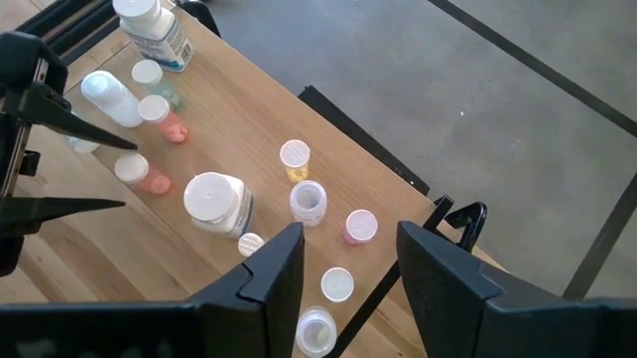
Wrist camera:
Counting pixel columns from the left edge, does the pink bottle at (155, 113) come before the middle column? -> yes
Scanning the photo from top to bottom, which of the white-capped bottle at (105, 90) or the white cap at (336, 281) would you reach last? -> the white cap
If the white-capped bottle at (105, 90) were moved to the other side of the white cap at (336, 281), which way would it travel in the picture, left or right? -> right
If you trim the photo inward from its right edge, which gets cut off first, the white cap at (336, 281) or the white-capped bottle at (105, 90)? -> the white cap
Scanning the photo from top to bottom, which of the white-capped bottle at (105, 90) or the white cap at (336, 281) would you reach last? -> the white cap
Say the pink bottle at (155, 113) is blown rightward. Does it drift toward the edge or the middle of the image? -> the middle
